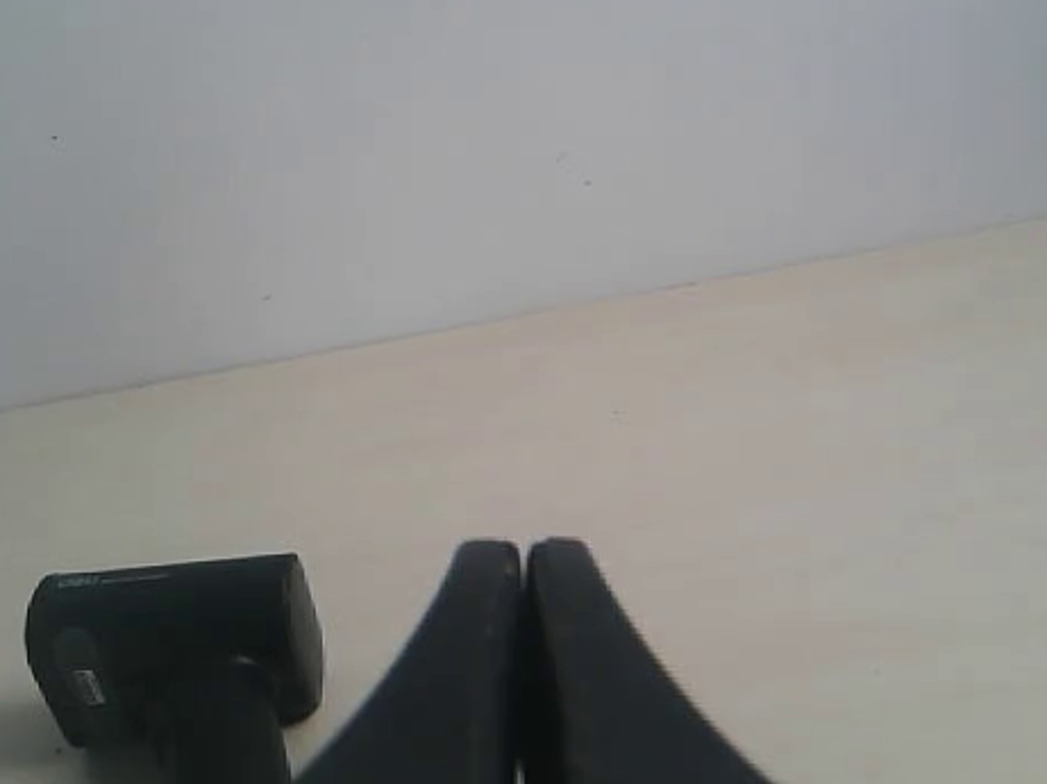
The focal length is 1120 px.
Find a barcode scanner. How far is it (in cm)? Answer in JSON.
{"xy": [189, 660], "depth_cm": 39.1}
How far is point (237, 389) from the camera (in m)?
0.68
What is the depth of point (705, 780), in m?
0.07
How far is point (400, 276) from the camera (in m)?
0.69
